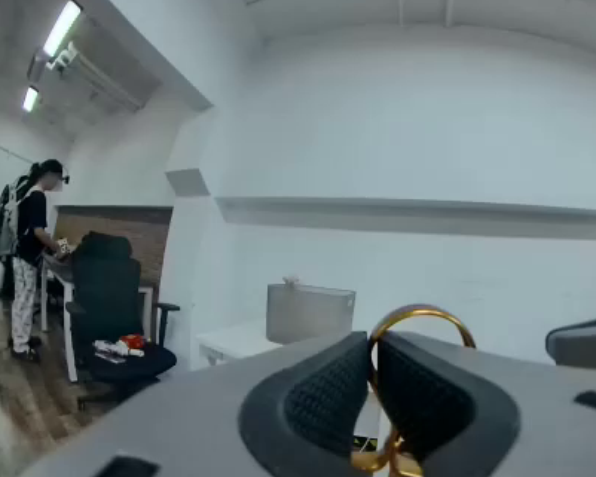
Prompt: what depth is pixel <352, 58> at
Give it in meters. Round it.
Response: 1.35 m.

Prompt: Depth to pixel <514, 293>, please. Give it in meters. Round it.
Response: 0.82 m.

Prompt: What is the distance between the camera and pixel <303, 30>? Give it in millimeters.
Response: 1618 mm.

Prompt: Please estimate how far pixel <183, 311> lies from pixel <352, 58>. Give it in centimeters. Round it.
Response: 216 cm.

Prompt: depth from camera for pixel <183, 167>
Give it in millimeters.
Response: 1547 mm.

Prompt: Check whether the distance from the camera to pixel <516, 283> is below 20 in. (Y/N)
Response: N.

